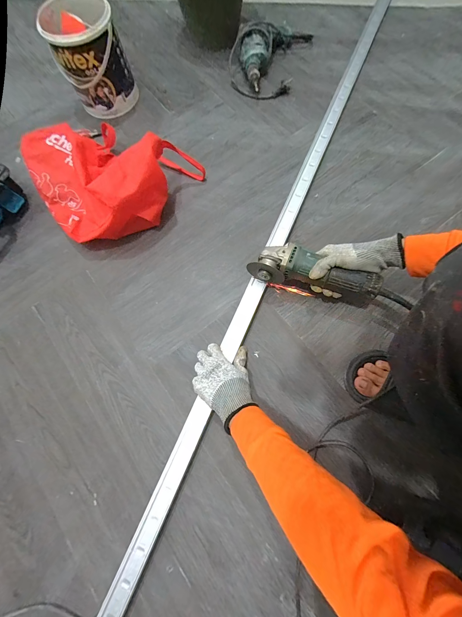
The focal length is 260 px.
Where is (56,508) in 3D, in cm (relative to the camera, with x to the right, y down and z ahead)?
(-34.5, 39.8, 49.9)

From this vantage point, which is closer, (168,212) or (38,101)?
(168,212)

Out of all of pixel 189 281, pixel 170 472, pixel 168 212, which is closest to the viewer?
pixel 170 472

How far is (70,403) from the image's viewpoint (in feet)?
1.818

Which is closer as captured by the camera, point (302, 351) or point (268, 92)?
point (302, 351)

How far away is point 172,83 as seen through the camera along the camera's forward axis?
84.4 cm

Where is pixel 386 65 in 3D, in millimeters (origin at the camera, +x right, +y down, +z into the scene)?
(488, -757, 825)

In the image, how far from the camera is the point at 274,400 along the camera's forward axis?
1.773 ft

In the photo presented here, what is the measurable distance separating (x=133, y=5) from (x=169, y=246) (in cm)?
104.5

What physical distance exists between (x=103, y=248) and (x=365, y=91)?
885mm

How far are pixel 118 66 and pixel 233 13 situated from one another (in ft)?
1.207

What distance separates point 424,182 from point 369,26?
0.576 m

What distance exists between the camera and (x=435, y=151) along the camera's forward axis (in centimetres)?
71.2

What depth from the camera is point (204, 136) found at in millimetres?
765

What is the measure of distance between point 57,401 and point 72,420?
0.181 ft

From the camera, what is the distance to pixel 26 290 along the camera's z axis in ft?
2.110

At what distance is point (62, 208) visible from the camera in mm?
635

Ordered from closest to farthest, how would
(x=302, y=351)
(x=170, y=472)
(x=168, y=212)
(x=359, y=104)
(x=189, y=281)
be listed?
(x=170, y=472) → (x=302, y=351) → (x=189, y=281) → (x=168, y=212) → (x=359, y=104)

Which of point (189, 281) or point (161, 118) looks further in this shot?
point (161, 118)

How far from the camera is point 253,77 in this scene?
76.2 centimetres

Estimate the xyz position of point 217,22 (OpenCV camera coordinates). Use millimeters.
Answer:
(-39, -841, 786)

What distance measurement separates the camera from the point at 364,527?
8.62 inches

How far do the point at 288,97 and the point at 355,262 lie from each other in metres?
0.646
